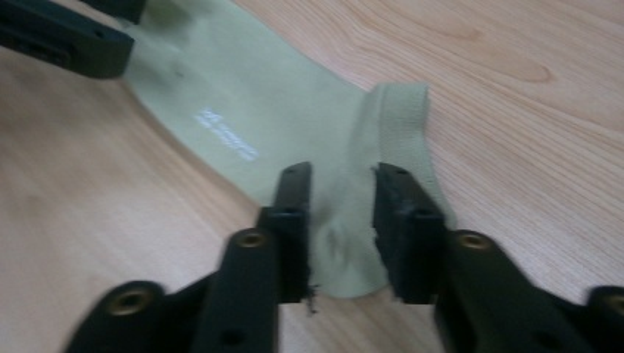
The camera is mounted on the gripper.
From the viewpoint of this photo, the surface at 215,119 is 16.4 cm away.
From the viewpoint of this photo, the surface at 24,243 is 15.4 cm away.
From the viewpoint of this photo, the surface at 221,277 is 6.1 cm away.
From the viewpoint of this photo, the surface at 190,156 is 16.3 cm away.
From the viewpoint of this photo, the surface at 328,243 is 12.5 cm away.
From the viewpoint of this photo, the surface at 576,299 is 12.7 cm away.
